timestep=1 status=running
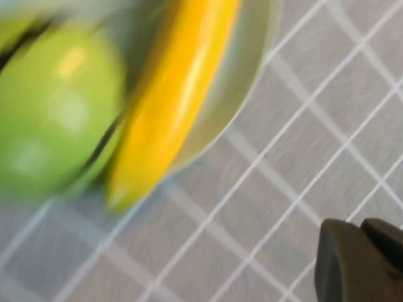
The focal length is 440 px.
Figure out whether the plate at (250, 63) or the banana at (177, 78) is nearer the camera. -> The banana
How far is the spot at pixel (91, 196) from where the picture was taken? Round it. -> 10 in
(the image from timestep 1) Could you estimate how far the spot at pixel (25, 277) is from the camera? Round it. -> 10 in
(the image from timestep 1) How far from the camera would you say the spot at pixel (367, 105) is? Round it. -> 12 in
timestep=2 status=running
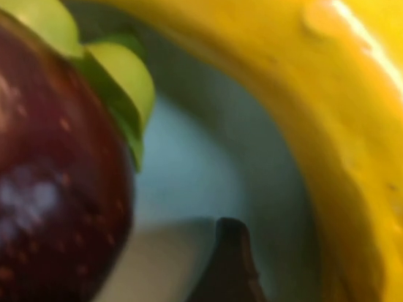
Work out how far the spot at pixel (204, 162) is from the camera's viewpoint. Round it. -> 5 in
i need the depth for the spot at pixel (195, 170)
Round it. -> 5 in
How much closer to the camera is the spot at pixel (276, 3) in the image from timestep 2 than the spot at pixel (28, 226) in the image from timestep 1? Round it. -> 7 in
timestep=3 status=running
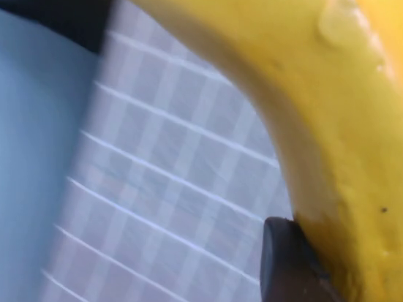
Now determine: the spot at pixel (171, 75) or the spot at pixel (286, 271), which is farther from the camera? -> The spot at pixel (171, 75)
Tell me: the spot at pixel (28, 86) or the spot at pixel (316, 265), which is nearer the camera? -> The spot at pixel (316, 265)
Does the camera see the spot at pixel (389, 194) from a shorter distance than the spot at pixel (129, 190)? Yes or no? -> Yes
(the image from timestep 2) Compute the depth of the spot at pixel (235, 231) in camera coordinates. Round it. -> 4 in
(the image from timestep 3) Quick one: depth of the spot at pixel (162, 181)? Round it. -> 17 in
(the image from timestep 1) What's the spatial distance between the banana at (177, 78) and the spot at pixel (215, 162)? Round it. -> 3 in
